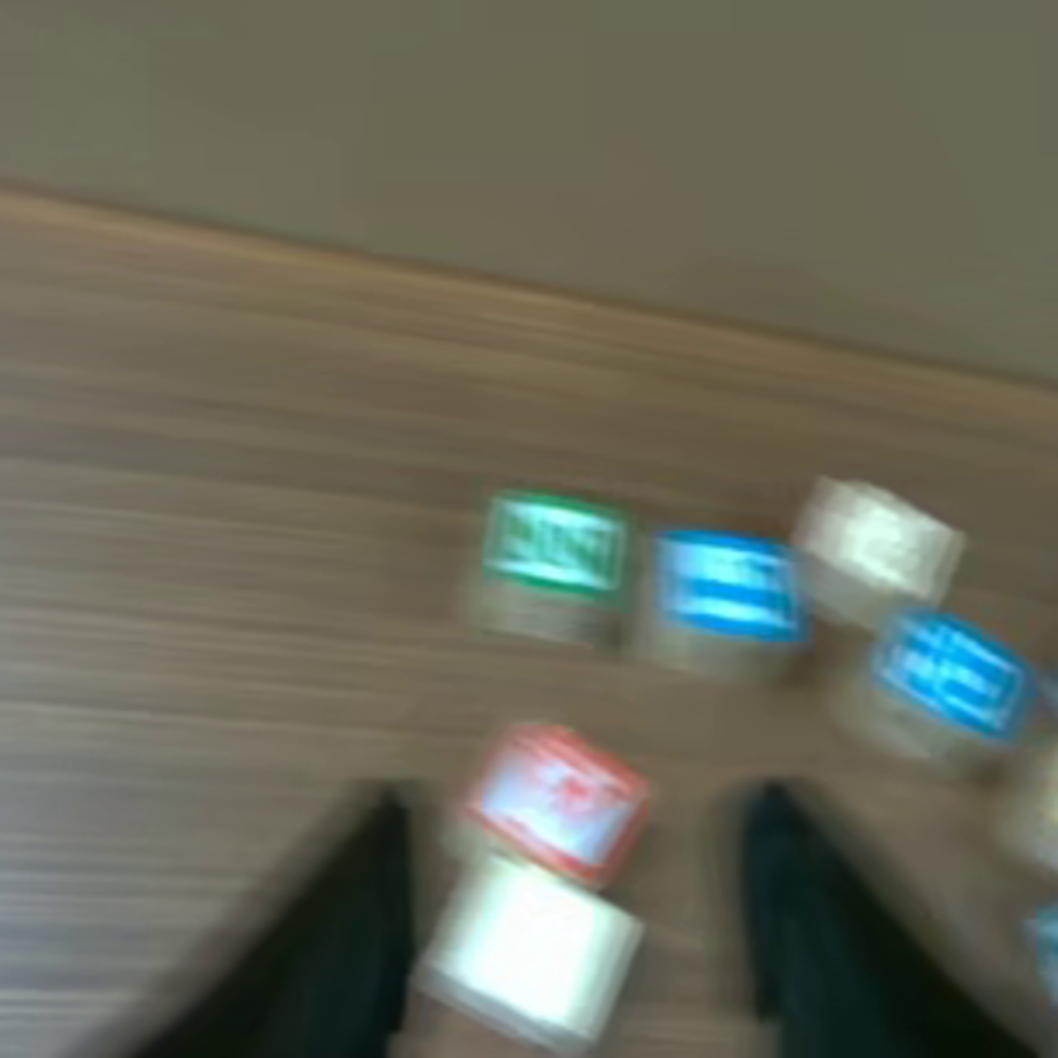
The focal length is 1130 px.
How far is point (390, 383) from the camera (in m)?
0.376
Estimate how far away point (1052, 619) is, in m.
0.381
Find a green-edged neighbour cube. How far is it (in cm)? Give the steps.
Position in the image: (549, 553)
Edges: (539, 638), (559, 497)
Apparent size = √((559 − 539)² + (638 − 497)²) = 142 px
True size ≈ 4.1 cm
Depth = focal length × true size / apparent size = 1130 × 4.1 / 142 = 32.6 cm
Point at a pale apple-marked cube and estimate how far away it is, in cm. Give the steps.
Position in the image: (875, 549)
Edges: (847, 621), (894, 498)
Apparent size = √((894 − 847)² + (621 − 498)²) = 132 px
True size ≈ 4.2 cm
Depth = focal length × true size / apparent size = 1130 × 4.2 / 132 = 36.0 cm
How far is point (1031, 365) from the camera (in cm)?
43.8
